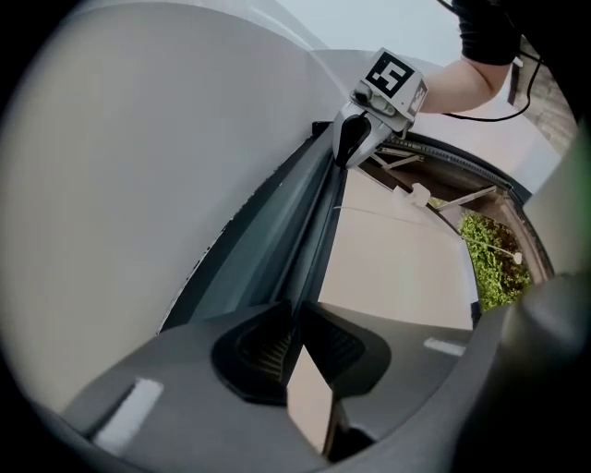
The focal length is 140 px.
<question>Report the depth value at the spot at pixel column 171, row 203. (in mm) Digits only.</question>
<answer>121</answer>
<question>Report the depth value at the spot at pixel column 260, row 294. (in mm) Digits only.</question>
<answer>107</answer>
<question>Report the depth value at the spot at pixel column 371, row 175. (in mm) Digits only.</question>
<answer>467</answer>
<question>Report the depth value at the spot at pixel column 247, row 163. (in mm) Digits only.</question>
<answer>220</answer>
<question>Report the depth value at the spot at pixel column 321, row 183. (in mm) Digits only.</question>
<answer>186</answer>
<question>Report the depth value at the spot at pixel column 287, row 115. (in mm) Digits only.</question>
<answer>291</answer>
